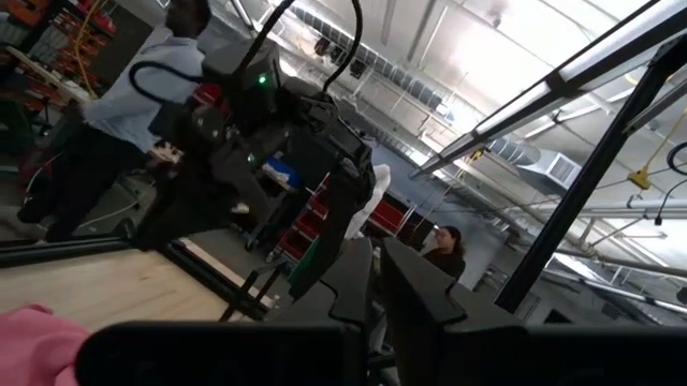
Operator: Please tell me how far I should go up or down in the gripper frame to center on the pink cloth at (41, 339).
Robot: down by 19.8 cm
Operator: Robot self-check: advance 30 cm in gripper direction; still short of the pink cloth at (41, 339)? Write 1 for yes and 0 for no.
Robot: 0
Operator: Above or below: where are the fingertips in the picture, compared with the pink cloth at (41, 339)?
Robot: above
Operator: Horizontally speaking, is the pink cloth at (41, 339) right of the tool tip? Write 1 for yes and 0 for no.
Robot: 0
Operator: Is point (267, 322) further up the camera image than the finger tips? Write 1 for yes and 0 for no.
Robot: 0
